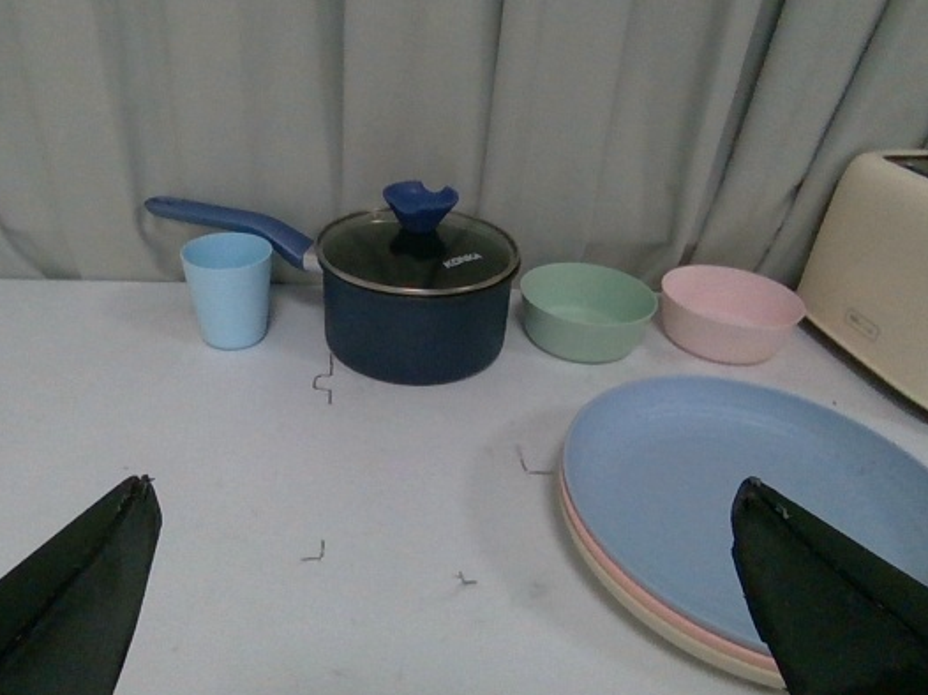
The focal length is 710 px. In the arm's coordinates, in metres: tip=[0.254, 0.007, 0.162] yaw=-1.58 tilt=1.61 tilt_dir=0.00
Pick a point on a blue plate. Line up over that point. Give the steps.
Blue plate: pixel (662, 448)
Going straight down, the gripper lands: below the image
Error right in the image ≈ 0.205 m
Error up in the image ≈ 0.317 m
Image right, in the arm's axes = (cos(yaw), sin(yaw)) = (cos(-1.58), sin(-1.58)) = (-0.009, -1.000)
Image up, in the arm's axes = (-sin(yaw), cos(yaw)) = (1.000, -0.009)
Move = error right × image right + error up × image up = 0.205 × (-0.009, -1.000) + 0.317 × (1.000, -0.009) = (0.315, -0.208) m
New position = tip + move = (0.254, 0.007) + (0.315, -0.208) = (0.569, -0.201) m
Length of the move = √(0.315² + (-0.208)²) = 0.377 m
Lined up already (within 0.02 m)? 0.377 ≥ 0.02, so no
